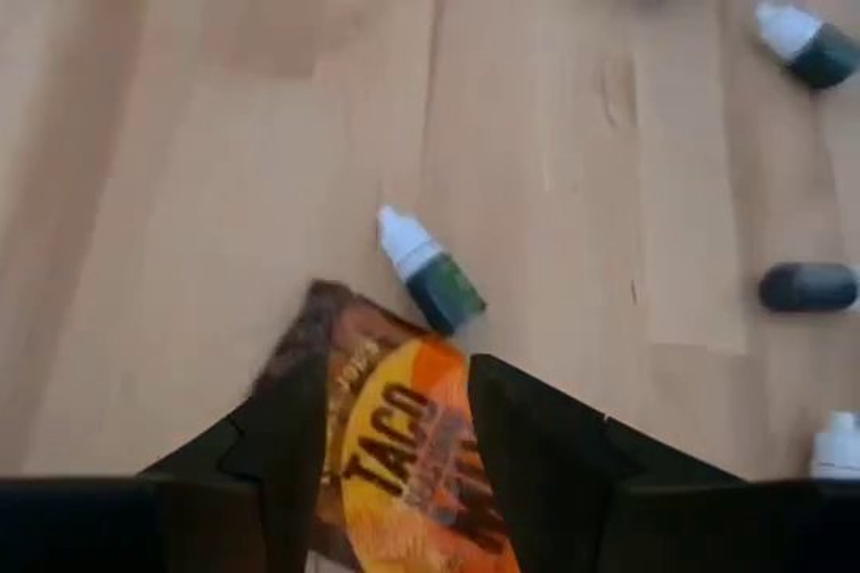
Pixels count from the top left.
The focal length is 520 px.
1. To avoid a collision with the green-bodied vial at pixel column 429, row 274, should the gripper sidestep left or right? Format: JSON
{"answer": "left"}
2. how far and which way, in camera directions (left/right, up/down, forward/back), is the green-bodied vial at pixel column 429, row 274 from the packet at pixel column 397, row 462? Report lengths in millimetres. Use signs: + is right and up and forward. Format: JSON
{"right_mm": 11, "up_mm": 59, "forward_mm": 7}
